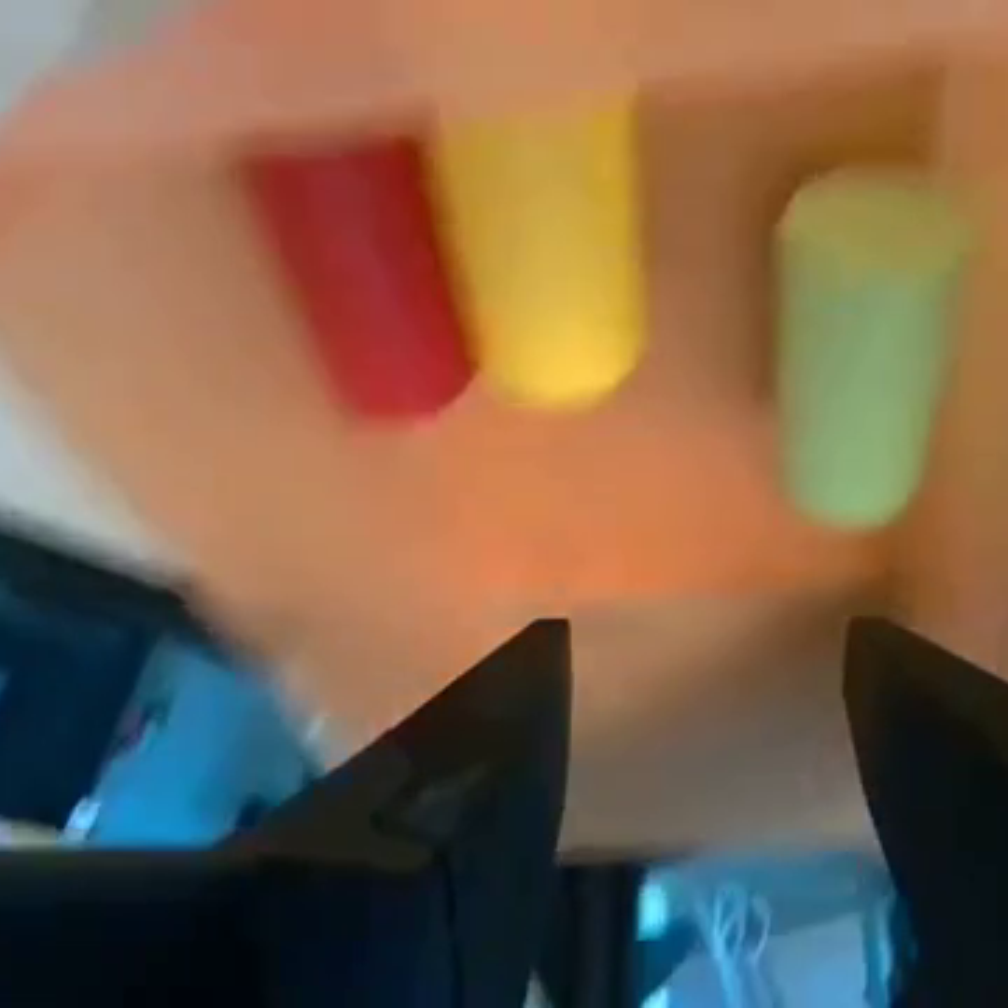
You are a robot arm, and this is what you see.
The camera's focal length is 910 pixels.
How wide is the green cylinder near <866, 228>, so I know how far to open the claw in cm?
About 2.6 cm.
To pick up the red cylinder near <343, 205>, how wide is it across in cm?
About 2.3 cm.
